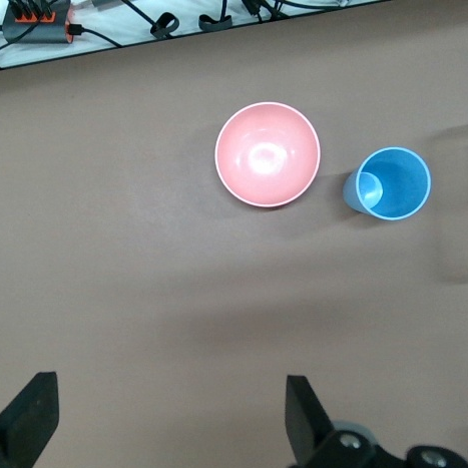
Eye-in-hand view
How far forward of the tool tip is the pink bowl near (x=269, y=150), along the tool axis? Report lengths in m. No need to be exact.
0.40 m

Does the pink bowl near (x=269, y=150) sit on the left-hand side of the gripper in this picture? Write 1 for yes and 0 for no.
0

